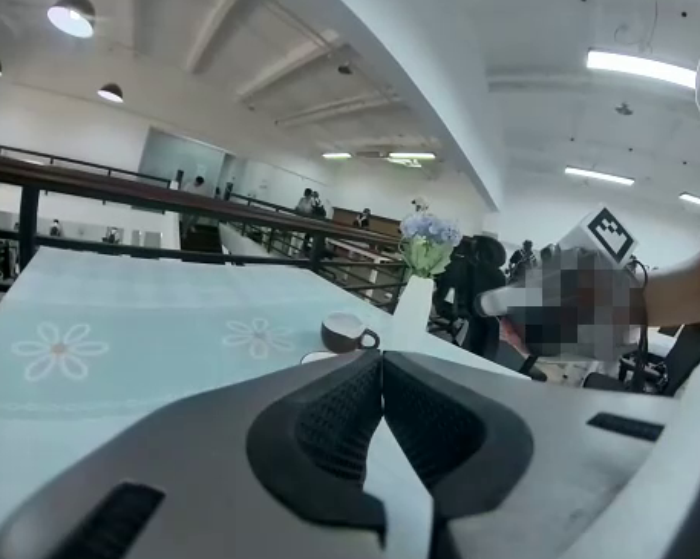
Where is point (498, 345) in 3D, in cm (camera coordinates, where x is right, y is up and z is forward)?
(88.6, -43.4, 124.3)

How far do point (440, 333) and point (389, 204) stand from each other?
3899 mm

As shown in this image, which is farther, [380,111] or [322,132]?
[322,132]

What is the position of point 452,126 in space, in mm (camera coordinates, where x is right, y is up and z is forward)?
(1001, 1510, 1830)

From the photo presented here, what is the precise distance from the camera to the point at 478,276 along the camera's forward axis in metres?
1.238

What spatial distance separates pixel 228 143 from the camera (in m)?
4.775

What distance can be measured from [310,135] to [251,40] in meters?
2.891

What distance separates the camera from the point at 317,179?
5567 millimetres

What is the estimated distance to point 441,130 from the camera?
1.854m

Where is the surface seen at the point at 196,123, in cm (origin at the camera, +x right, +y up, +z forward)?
(-363.8, 336.0, 412.4)

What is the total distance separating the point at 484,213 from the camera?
14.673 feet

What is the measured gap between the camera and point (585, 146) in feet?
7.570

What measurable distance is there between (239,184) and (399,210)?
157.09 inches

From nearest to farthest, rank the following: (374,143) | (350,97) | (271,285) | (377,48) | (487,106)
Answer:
(271,285) < (377,48) < (487,106) < (350,97) < (374,143)

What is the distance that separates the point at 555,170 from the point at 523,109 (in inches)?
77.58

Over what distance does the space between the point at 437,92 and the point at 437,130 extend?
1.419 ft

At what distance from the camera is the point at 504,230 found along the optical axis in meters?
4.227

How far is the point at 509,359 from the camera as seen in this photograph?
1148 mm

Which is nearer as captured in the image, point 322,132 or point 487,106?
point 487,106

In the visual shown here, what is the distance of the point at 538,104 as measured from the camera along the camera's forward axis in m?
2.057

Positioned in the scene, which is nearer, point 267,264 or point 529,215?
point 267,264

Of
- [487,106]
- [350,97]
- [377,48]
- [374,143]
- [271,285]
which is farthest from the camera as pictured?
[374,143]

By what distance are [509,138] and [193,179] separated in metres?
7.089
